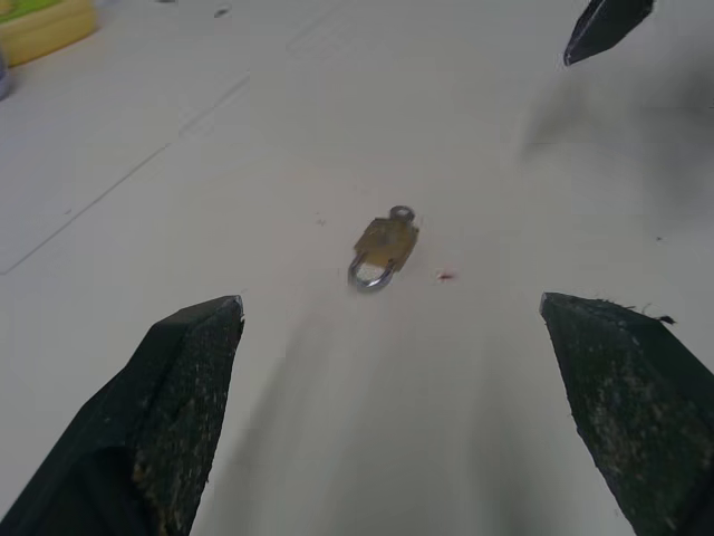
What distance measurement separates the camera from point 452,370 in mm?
156

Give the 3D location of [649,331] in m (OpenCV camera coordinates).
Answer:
(0.048, 0.010, 0.072)

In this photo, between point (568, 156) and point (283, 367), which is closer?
point (283, 367)

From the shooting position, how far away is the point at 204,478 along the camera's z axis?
78 mm

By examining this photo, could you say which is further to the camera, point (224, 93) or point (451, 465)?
point (224, 93)

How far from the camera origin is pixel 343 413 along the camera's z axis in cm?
15.4

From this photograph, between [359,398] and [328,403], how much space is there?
0.45 inches

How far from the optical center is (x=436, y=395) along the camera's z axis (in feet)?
0.496

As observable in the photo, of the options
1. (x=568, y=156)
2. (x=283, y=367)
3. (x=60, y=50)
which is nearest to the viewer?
(x=283, y=367)

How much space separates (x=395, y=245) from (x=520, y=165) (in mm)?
90

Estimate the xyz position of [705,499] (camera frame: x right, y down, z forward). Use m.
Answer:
(0.047, 0.031, 0.058)

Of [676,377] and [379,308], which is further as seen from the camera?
[379,308]

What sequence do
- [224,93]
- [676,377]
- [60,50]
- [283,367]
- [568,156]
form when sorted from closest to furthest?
[676,377]
[283,367]
[568,156]
[224,93]
[60,50]

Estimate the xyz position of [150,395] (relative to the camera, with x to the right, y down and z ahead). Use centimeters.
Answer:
(-2.9, 1.8, 6.2)

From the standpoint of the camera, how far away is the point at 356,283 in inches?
7.67

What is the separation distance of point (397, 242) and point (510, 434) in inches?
3.86

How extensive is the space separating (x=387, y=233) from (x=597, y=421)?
13.8 cm

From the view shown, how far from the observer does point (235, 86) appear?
0.355 metres

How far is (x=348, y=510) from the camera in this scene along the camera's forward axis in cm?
13.0

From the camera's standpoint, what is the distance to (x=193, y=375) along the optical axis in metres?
0.073

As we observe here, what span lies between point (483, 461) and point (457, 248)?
9.8cm

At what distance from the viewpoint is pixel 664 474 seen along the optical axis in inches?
2.52

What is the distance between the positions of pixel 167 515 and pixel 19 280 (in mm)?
230
